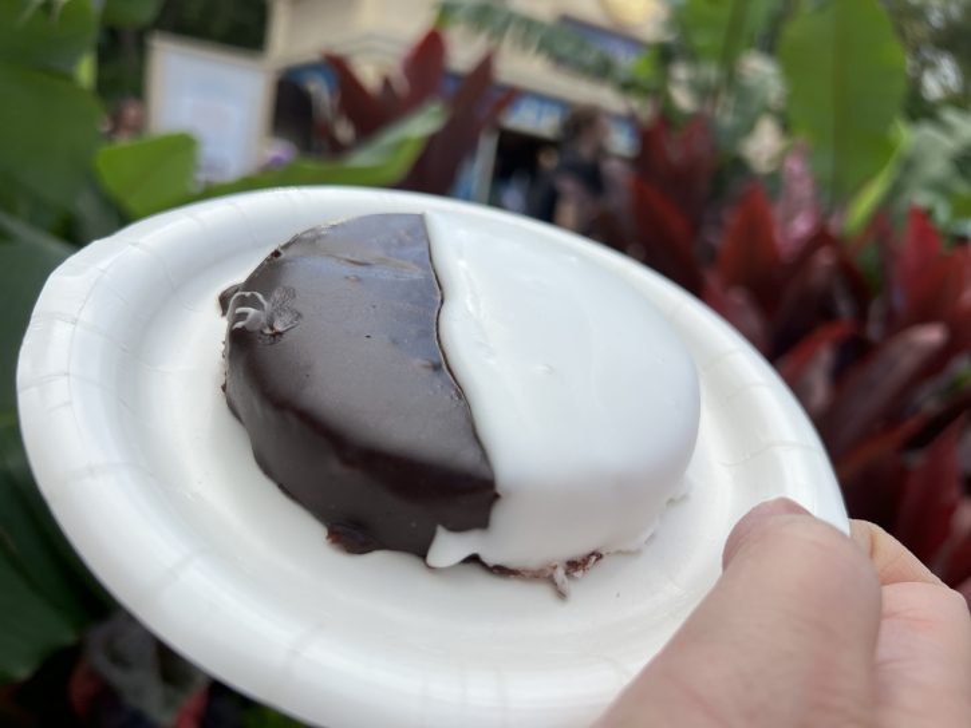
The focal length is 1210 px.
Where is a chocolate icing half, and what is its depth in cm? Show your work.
Location: (356, 386)
Opposite edges: (303, 233), (421, 554)
Apparent size = sqrt((421 - 303)^2 + (554 - 233)^2) = 342 px
Actual size ≈ 6.4 cm
Depth = focal length * actual size / apparent size = 1210 * 6.4 / 342 = 22.6 cm
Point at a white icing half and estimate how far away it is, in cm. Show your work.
Location: (560, 395)
Opposite edges: (506, 229), (608, 550)
Apparent size = sqrt((608 - 506)^2 + (550 - 229)^2) = 337 px
Actual size ≈ 6.4 cm
Depth = focal length * actual size / apparent size = 1210 * 6.4 / 337 = 23.0 cm
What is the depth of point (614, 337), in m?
0.240
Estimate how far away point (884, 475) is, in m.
0.311
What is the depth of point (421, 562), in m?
0.227
